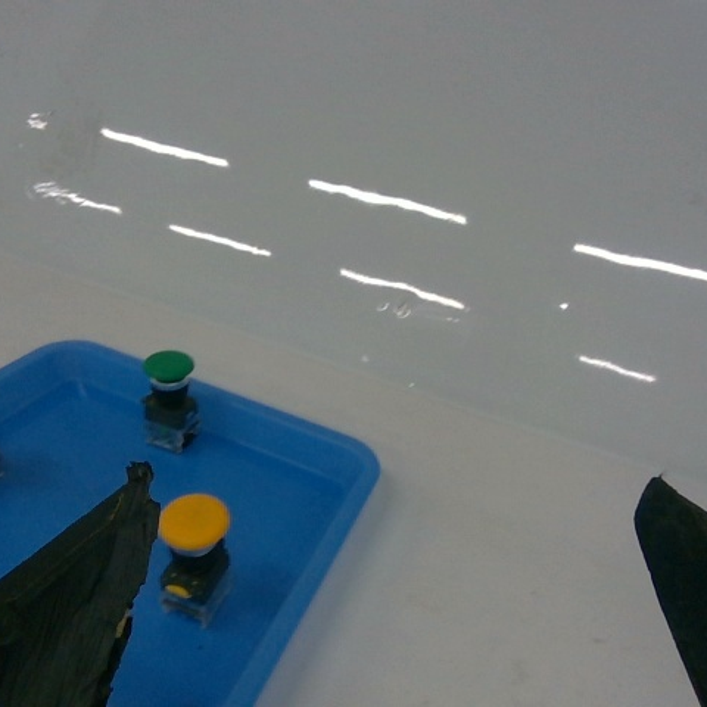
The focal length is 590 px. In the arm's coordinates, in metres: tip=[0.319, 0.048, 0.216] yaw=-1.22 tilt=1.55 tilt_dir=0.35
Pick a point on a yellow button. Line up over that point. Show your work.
Yellow button: at (193, 554)
Spot straight below the gripper: below the image
Offset right in the image: about -0.066 m
Offset up in the image: about 0.139 m
Image right, in the arm's axes = (cos(yaw), sin(yaw)) = (cos(-1.22), sin(-1.22)) = (0.344, -0.939)
Image up, in the arm's axes = (-sin(yaw), cos(yaw)) = (0.939, 0.344)
Move = offset right * image right + offset up * image up = -0.066 * (0.344, -0.939) + 0.139 * (0.939, 0.344) = (0.108, 0.110) m
Target = tip + move = (0.319, 0.048) + (0.108, 0.110) = (0.427, 0.158) m
Distance to move = sqrt(0.108^2 + 0.110^2) = 0.154 m
Lined up already (within 0.02 m)? 0.154 >= 0.02, so no
